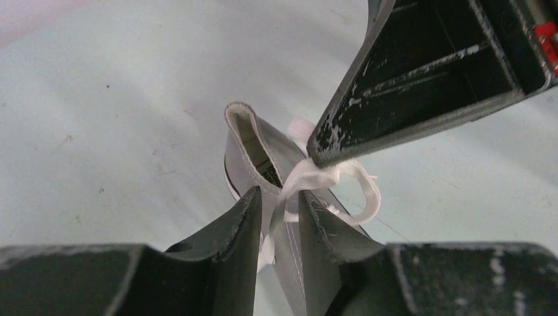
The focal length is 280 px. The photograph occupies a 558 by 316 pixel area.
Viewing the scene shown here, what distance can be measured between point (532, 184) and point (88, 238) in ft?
1.24

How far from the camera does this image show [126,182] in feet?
0.82

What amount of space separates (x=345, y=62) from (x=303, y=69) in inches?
1.88

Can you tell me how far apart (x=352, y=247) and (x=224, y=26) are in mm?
340

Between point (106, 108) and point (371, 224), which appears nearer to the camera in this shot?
point (371, 224)

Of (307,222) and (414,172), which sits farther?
(414,172)

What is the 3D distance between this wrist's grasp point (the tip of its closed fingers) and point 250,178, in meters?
0.04

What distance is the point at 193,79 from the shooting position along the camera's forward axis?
30.5cm

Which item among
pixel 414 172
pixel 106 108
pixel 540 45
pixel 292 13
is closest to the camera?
pixel 540 45

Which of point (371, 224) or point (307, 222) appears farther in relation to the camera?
point (371, 224)

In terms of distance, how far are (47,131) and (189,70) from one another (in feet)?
0.50

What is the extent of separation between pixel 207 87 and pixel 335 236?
0.26 m

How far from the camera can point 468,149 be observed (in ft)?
0.85

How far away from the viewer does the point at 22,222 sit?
0.23 metres

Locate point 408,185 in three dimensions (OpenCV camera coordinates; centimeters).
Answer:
(11.1, 2.4, 24.4)

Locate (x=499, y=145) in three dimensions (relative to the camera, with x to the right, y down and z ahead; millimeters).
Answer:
(204, -13, 262)

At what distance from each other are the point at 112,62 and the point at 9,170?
0.15 m

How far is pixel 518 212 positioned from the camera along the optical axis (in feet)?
0.76

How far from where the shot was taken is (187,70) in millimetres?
312

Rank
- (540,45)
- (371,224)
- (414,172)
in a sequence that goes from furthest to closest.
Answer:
(414,172) > (371,224) > (540,45)

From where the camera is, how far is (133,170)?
0.837ft

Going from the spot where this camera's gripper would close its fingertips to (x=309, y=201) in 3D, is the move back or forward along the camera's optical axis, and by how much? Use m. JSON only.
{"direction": "back", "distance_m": 0.030}

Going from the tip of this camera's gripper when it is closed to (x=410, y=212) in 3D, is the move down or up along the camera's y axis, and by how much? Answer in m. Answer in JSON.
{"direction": "down", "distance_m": 0.027}

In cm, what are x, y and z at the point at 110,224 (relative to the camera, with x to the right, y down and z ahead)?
(-14.1, 5.5, 23.3)

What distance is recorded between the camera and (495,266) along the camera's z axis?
0.106 feet

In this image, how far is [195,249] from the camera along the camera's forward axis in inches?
2.79

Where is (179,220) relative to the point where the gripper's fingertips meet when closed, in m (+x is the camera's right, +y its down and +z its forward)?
(-0.081, 0.033, 0.085)
